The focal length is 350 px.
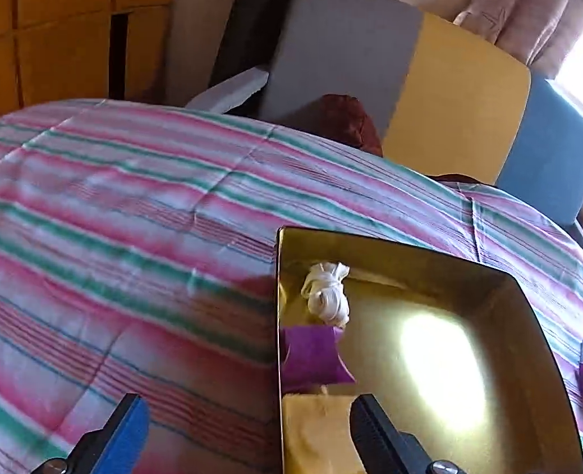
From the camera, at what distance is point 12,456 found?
0.13 m

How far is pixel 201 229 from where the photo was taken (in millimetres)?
336

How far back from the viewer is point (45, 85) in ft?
2.22

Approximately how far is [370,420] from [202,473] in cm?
13.7

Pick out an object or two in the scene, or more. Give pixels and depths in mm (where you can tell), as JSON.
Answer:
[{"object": "yellow cloth", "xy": [321, 446], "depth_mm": 166}, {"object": "purple pouch", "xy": [312, 356], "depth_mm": 213}, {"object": "striped bedspread", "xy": [60, 250], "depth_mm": 272}, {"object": "gold tray", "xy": [559, 390]}]

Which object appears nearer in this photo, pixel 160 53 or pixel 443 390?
pixel 443 390

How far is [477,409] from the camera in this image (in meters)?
0.25

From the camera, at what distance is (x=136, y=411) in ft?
0.29

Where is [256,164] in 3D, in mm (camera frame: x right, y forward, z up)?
(-45, 461, 99)

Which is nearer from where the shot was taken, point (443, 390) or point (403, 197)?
point (443, 390)

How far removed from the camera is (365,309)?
0.31m

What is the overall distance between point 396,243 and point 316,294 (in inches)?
3.93

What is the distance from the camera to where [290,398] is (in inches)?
7.37

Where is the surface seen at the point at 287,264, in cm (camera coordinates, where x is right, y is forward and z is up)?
(-0.4, 30.8, -2.4)

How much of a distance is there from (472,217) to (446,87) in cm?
57.3

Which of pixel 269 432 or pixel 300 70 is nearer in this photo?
pixel 269 432

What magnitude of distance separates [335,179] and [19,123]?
21.72 inches

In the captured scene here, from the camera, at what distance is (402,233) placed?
420mm
